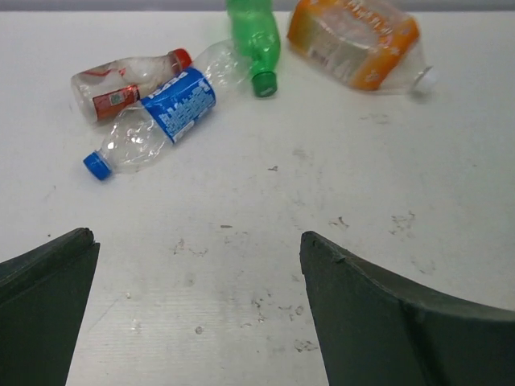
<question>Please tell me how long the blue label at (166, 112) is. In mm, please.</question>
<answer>75mm</answer>
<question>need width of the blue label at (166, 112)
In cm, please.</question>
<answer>5.3cm</answer>
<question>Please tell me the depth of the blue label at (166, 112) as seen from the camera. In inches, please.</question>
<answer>15.5in</answer>
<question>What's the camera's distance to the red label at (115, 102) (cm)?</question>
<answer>40.3cm</answer>
